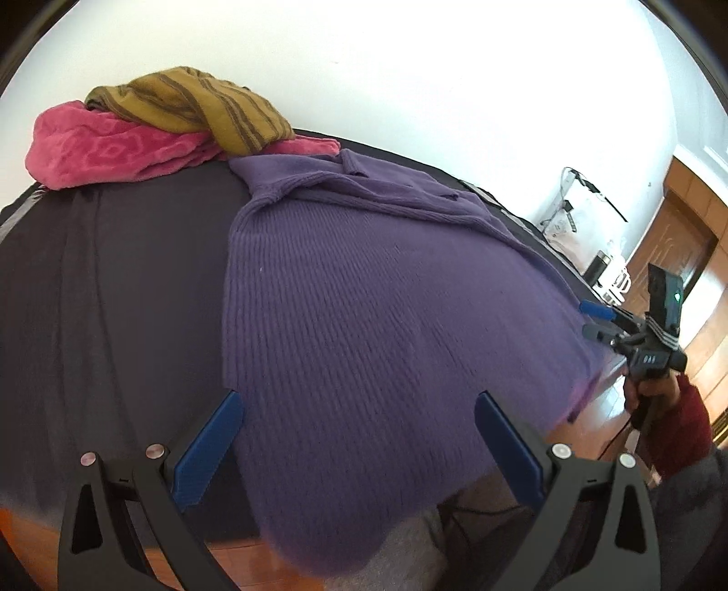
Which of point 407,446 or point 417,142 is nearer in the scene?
point 407,446

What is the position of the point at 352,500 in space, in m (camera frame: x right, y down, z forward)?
(-0.003, 0.080, 0.096)

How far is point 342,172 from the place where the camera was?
33.6 centimetres

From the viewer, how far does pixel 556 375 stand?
20.8 centimetres

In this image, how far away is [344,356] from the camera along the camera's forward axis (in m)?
0.149

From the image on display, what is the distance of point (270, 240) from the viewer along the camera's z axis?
8.07 inches

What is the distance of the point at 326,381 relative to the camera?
0.441 ft

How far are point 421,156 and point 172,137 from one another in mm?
669

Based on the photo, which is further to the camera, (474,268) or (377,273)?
(474,268)

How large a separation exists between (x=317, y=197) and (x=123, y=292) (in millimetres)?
212

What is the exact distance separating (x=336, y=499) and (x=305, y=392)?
0.053m

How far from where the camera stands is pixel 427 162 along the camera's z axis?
74.0cm

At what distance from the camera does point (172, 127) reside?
25.0 centimetres

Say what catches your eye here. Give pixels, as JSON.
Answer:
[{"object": "red sleeve", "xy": [683, 428]}]

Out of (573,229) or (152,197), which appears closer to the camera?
(152,197)

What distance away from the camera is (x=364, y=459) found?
4.34 inches

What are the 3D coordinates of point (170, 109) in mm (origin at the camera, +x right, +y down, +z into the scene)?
(-256, -268, 237)

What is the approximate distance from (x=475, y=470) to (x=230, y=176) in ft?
1.276
